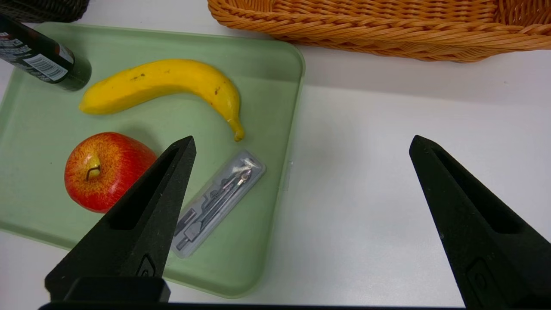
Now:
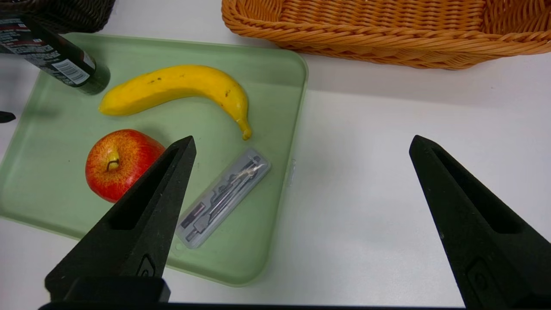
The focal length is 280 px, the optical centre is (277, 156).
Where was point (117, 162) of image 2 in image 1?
[98, 169]
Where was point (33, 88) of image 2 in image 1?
[8, 84]
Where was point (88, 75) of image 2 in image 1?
[65, 71]
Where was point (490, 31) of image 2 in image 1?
[506, 19]
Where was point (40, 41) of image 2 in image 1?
[7, 35]
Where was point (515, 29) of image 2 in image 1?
[535, 17]
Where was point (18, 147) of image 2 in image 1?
out of view
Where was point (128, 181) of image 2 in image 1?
[110, 191]
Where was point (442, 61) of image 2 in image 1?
[451, 54]
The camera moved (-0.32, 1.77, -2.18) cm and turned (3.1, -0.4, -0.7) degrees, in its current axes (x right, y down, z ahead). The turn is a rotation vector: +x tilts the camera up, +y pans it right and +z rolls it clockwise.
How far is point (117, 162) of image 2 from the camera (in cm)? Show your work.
Same point in image 1: (98, 169)
Lens distortion: small
Corrected for the turn = (98, 169) rotated by (-3.1, 0.4, 0.7) degrees = (100, 182)
Disparity in y = 182 − 162 = 20 px
Pixels from centre = 182 − 156 = 26 px
Depth = (focal length × move down − pixels from centre × move ahead) ÷ disparity = (280 × 1.77 − 26 × (-2.18)) ÷ 20 = (495.6 − (-56.68)) ÷ 20 = 552.28 ÷ 20 = 27.6 cm
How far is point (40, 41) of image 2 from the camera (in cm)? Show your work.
Same point in image 1: (7, 35)
Lens distortion: small
Corrected for the turn = (7, 35) rotated by (-3.1, 0.4, 0.7) degrees = (18, 50)
Disparity in x = 18 − 40 = -22 px
Pixels from centre = 18 − 277 = -259 px
Depth = (focal length × move right − pixels from centre × move ahead) ÷ disparity = (280 × (-0.32) − (-259) × (-2.18)) ÷ (-22) = (-89.6 − 564.62) ÷ (-22) = -654.22 ÷ (-22) = 29.7 cm
